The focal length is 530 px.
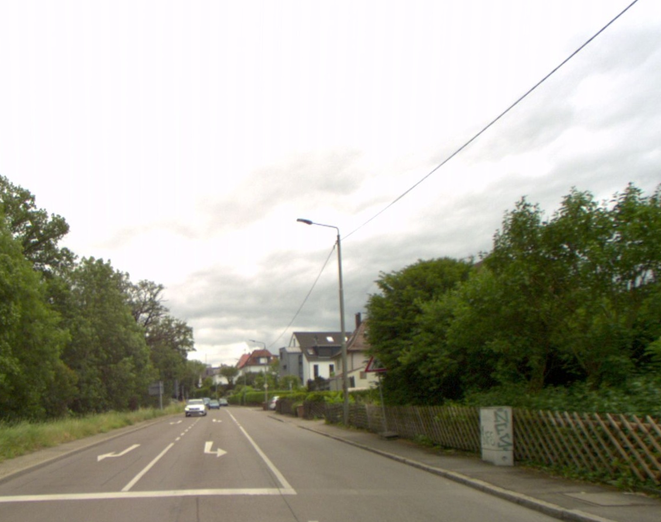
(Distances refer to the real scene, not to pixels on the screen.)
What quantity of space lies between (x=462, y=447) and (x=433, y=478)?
2657 millimetres

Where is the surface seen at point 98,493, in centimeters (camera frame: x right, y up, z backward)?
(-401, -400, -833)

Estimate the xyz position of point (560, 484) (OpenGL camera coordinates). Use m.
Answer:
(3.67, -3.68, -9.63)

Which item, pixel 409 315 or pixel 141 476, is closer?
pixel 141 476

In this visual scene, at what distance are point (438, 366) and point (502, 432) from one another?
11.5ft

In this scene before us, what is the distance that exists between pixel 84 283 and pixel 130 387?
13.9 m

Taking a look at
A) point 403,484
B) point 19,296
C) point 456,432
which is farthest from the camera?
point 19,296

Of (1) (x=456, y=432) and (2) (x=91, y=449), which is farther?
(2) (x=91, y=449)

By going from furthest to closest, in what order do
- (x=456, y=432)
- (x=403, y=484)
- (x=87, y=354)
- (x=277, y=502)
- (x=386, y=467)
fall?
(x=87, y=354) > (x=456, y=432) > (x=386, y=467) > (x=403, y=484) > (x=277, y=502)

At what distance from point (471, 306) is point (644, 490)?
5.26 m

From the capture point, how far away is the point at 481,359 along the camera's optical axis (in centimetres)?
1450

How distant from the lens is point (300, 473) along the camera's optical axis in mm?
10963

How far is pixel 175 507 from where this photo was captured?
23.7ft

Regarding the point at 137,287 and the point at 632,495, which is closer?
the point at 632,495

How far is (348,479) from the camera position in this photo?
1042cm

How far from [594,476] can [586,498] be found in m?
0.77

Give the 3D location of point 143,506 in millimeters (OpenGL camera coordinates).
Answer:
(-2739, -3631, -7243)

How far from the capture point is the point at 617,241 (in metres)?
11.5

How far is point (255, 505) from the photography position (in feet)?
24.7

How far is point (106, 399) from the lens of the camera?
135 feet

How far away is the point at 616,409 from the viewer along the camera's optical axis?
10.1 metres

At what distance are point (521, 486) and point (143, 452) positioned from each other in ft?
34.8

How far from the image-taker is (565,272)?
11.1 meters
